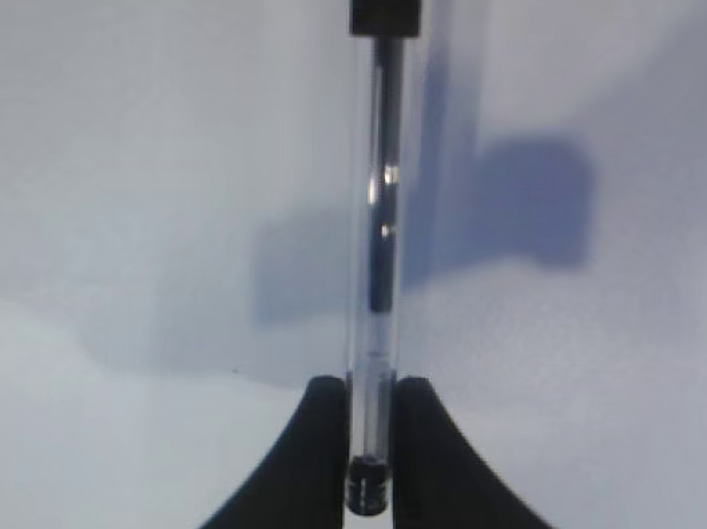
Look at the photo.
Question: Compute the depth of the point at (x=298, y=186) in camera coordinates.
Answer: 12.4 centimetres

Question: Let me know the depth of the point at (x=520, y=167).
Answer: 12.2 centimetres

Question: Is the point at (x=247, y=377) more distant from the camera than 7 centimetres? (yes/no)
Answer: yes

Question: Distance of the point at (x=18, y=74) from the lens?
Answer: 11.8 centimetres

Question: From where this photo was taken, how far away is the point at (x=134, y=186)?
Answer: 12.4 centimetres

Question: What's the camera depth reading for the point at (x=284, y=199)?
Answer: 12.4 centimetres

